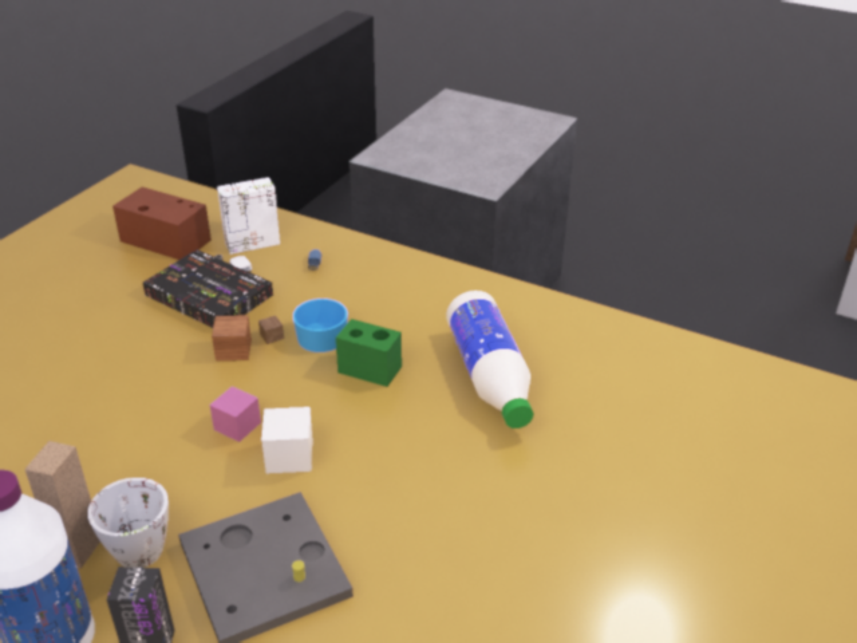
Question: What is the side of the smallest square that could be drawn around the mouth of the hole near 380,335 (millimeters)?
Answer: approx. 19 mm

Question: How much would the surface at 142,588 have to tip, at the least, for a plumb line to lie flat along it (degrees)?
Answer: approx. 90°

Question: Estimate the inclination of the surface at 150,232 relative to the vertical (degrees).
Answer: approx. 0°

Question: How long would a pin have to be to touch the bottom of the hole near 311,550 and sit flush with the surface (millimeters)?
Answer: approx. 5 mm

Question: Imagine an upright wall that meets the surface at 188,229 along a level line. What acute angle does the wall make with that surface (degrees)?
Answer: approx. 0°

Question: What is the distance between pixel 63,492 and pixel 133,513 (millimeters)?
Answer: approx. 84 mm

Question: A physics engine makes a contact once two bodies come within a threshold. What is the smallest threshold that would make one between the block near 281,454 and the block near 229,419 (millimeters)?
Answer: approx. 25 mm

